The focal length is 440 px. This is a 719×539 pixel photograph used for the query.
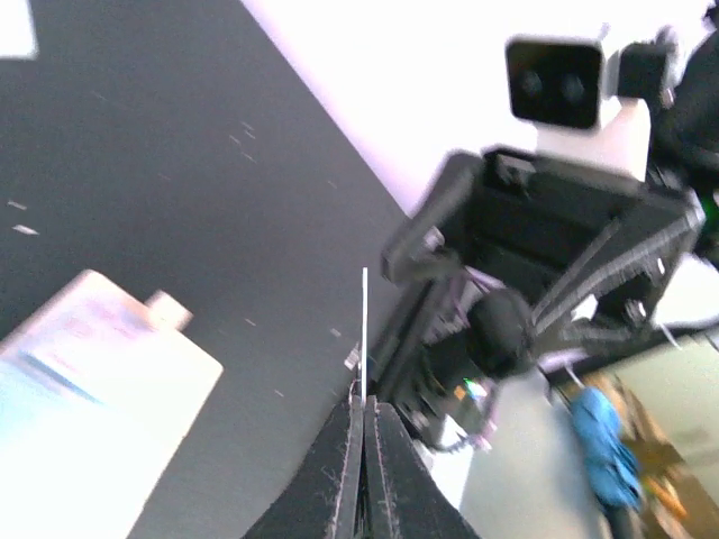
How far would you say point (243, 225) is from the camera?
0.405 metres

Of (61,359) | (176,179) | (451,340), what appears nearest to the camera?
(61,359)

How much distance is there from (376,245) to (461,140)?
0.841ft

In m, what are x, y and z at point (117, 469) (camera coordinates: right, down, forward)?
(-0.126, 0.102, 0.226)

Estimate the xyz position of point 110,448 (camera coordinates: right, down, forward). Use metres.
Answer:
(-0.132, 0.092, 0.229)

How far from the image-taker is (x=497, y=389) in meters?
0.616

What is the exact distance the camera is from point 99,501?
8.44 inches

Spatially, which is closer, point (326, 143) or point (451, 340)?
point (451, 340)

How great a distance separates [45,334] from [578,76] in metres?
0.288

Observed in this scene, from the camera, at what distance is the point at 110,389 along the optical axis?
0.246 metres

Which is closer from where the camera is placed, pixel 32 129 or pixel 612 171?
pixel 612 171

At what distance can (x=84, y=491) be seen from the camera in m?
0.212

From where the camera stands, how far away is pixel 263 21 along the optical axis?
0.735 meters

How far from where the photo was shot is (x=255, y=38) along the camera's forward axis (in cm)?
62.5

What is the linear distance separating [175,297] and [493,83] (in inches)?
22.23

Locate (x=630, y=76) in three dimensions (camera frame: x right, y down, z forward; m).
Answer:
(0.105, -0.076, 0.169)

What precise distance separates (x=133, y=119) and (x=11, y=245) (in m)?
0.166

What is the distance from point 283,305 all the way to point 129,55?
0.277 m

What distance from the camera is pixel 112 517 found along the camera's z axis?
0.216 meters

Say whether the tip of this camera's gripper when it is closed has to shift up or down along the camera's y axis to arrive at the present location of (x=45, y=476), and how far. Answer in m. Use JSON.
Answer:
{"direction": "down", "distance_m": 0.062}

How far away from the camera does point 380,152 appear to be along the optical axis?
75.1 centimetres

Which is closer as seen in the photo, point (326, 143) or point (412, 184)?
point (326, 143)

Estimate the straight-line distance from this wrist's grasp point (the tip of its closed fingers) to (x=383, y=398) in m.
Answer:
0.336

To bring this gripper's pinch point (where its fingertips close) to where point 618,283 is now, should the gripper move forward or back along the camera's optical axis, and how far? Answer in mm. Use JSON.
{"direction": "forward", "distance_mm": 89}

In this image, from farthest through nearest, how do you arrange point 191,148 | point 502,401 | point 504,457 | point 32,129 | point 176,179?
point 502,401 > point 504,457 > point 191,148 > point 176,179 > point 32,129

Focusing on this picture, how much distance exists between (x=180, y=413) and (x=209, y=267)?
0.401ft

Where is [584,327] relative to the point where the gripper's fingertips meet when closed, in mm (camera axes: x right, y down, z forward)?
(89, -11, 81)
